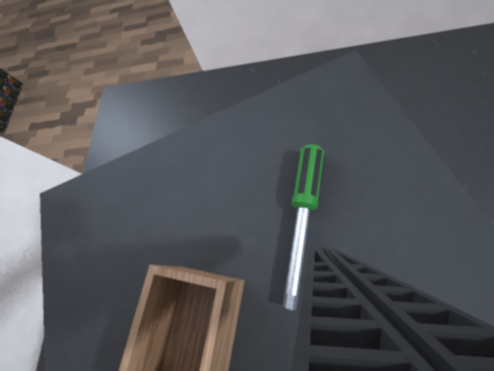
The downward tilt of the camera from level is 67 degrees.
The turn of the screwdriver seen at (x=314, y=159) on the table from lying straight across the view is 78 degrees.
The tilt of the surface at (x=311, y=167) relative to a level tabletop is 7 degrees.
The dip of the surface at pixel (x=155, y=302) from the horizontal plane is 90 degrees.
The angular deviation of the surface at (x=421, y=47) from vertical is 90 degrees.
